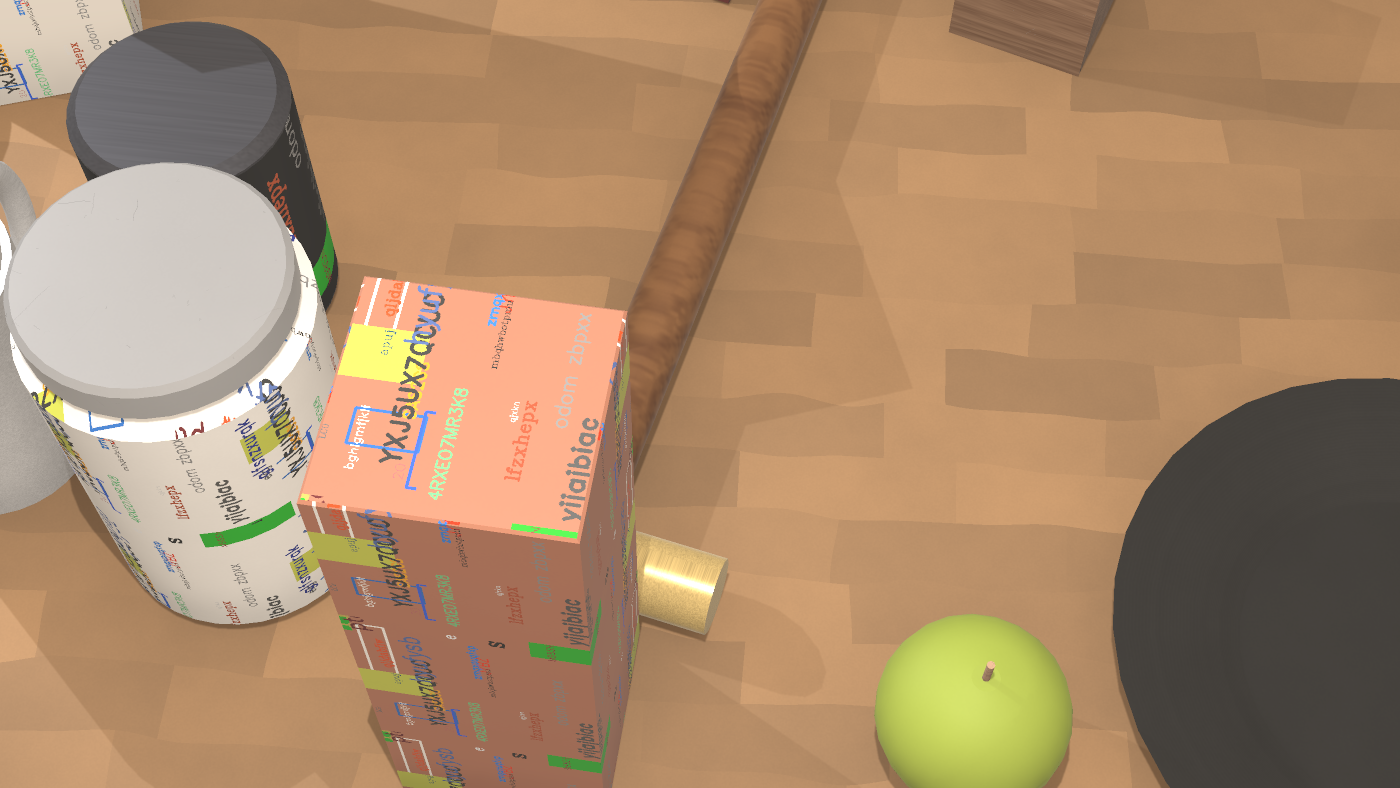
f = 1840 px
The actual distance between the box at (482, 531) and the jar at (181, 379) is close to 12.5 cm.
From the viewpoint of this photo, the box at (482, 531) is 42.8 cm away.
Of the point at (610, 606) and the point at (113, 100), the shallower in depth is the point at (610, 606).
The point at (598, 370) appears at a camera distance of 44.9 cm.
